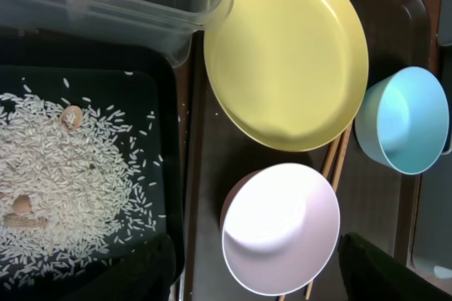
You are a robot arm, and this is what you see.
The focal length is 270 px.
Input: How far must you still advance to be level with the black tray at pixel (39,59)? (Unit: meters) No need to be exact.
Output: That'd be 0.13 m.
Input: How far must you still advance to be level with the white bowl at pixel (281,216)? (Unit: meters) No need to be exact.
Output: That'd be 0.16 m.
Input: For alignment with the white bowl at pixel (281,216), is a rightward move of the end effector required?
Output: yep
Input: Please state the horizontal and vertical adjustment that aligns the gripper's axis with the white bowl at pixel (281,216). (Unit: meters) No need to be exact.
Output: It's 0.03 m right and 0.12 m down in the gripper's frame.
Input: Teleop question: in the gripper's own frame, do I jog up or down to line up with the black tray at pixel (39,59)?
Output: To aim directly at the black tray at pixel (39,59), the end effector must shift, in its own frame, up.
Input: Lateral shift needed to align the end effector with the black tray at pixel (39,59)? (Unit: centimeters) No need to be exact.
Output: I'd say 15 cm left.
